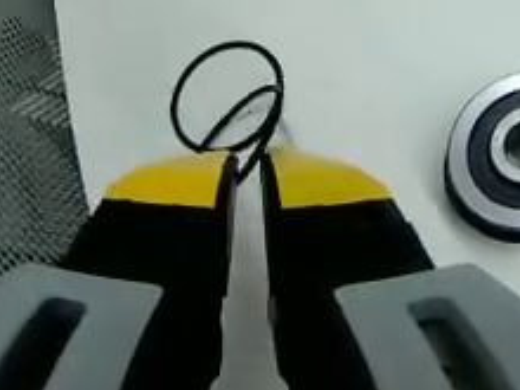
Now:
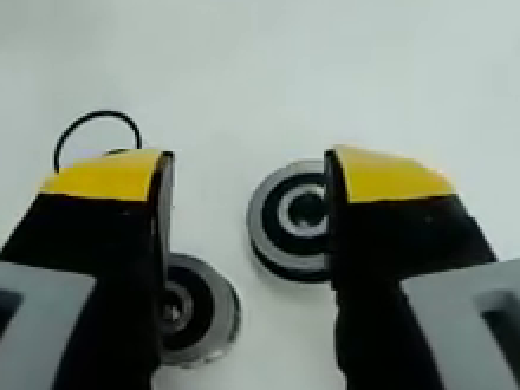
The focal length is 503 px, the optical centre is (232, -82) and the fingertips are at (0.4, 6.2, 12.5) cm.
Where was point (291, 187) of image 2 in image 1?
[509, 111]
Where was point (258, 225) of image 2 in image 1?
[461, 165]
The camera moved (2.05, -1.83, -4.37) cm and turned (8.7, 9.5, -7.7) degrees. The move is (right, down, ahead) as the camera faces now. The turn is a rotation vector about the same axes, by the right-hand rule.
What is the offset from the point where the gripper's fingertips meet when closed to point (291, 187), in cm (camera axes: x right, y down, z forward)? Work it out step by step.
Same point in image 1: (509, 111)
Lens distortion: too large to triangulate
Depth by eye ≈ 15.2 cm
Right of the camera ≈ 2.0 cm
Down from the camera ≈ 9.1 cm
From the fingertips = (right, down, depth) - fingertips = (2.0, 9.1, 15.2) - (0.4, 6.2, 12.5) = (1.6, 2.9, 2.7) cm
Between the fingers? no
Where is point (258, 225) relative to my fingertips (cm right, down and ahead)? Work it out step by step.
Same point in image 1: (461, 165)
Lens distortion: too large to triangulate
Depth by eye ≈ 14.4 cm
Right of the camera ≈ 0.9 cm
Down from the camera ≈ 10.2 cm
From the fingertips = (right, down, depth) - fingertips = (0.9, 10.2, 14.4) - (0.4, 6.2, 12.5) = (0.5, 4.0, 1.9) cm
Between the fingers? no
